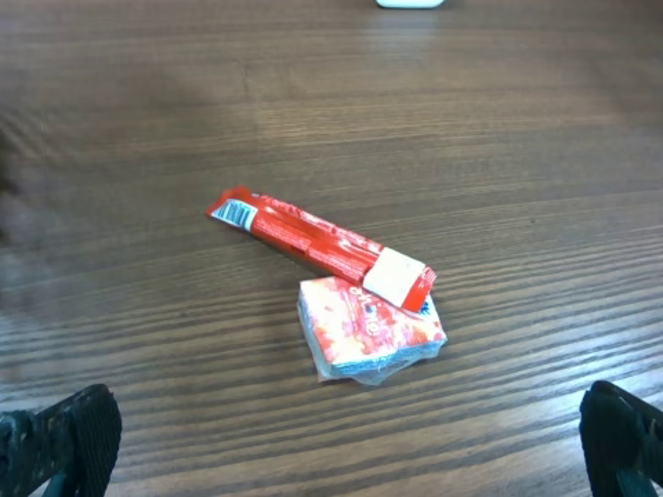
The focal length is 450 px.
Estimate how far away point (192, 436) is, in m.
0.223
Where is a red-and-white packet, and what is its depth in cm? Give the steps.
Location: (358, 260)
Edge pixels: (312, 262), (331, 224)
Apparent size = sqrt((331 - 312)^2 + (262 - 224)^2) = 42 px
Physical size ≈ 2.5 cm
Distance from the camera = focal length * physical size / apparent size = 450 * 2.5 / 42 = 26.8 cm
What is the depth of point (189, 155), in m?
0.319
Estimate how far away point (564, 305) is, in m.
0.306
